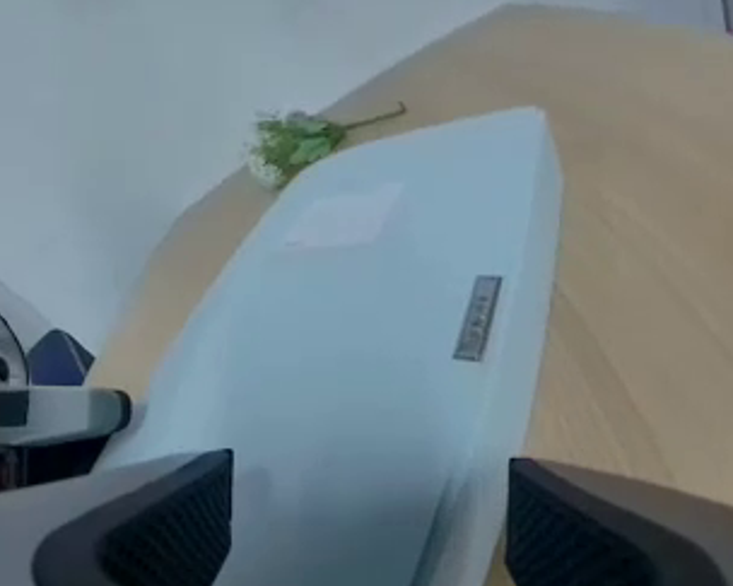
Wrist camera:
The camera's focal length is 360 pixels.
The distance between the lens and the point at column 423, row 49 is 26.6 inches.
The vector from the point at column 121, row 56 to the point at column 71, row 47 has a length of 5.3 inches.
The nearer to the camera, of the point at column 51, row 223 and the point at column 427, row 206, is the point at column 427, row 206.
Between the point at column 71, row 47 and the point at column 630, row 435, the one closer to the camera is the point at column 630, row 435.
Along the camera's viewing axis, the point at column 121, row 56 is 24.8 inches out.
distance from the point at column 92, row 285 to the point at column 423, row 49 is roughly 46.4 inches
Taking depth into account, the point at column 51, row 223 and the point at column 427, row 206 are 47.4 inches apart.
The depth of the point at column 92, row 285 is 40.5 inches.
